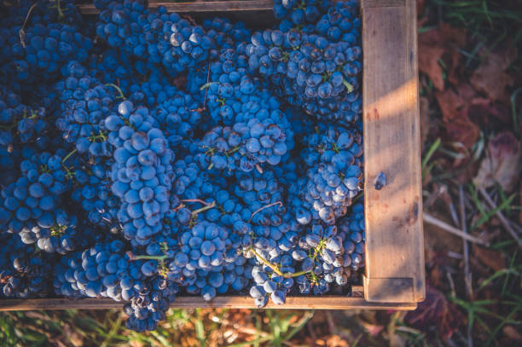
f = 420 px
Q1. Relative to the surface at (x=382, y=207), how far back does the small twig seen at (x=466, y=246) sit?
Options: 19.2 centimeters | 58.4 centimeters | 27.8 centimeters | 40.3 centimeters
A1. 19.2 centimeters

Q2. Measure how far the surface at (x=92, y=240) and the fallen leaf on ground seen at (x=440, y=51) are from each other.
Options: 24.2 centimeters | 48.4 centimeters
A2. 48.4 centimeters

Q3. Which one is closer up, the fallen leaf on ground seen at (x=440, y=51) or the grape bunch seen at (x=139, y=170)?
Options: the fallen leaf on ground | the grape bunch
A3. the grape bunch

